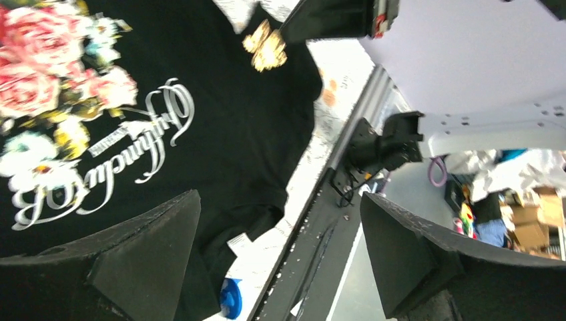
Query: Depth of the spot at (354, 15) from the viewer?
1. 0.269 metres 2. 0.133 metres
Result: 1.
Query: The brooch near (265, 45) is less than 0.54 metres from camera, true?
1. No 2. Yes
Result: 2.
